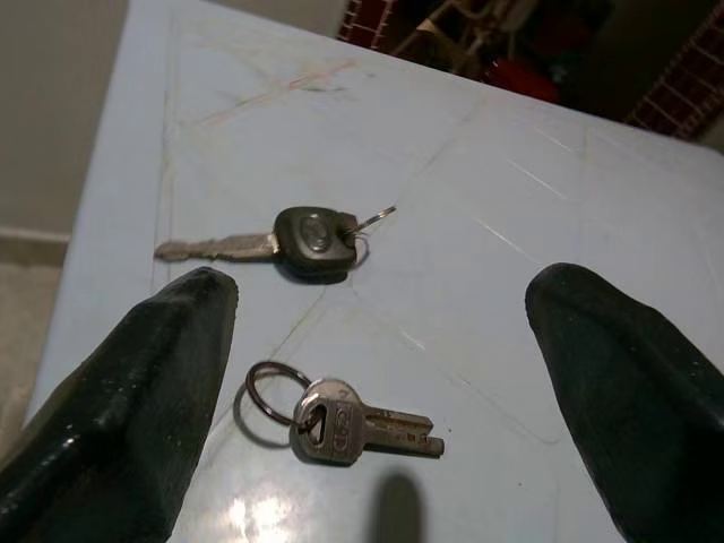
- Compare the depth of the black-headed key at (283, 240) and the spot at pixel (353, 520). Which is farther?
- the black-headed key at (283, 240)
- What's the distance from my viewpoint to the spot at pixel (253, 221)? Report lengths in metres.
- approximately 0.195 metres
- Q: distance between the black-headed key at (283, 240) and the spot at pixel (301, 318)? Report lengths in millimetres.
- approximately 33 millimetres
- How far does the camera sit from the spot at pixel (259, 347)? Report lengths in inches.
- approximately 6.0 inches
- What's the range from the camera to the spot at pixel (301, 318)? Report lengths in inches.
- approximately 6.6 inches
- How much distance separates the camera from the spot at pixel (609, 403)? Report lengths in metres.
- approximately 0.073 metres
